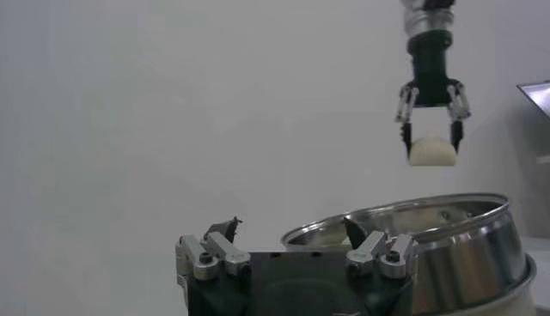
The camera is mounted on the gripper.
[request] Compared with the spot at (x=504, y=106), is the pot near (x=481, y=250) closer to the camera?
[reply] yes
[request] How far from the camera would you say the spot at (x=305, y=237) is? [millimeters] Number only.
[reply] 453
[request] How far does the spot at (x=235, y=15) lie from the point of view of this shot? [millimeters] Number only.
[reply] 745
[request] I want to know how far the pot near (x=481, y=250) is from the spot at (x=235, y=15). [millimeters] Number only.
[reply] 737
